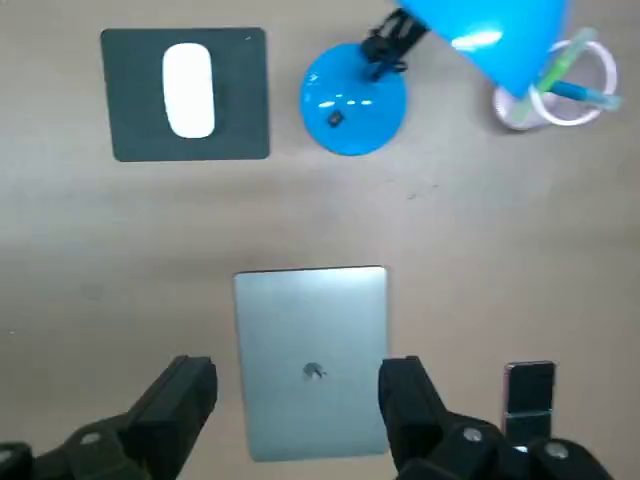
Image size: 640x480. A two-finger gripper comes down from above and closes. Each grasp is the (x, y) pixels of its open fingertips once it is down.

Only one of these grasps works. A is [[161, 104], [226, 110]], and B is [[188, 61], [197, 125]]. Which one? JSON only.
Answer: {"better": "A", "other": "too_narrow"}

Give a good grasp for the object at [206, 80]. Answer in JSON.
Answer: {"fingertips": [[162, 93], [223, 93]]}

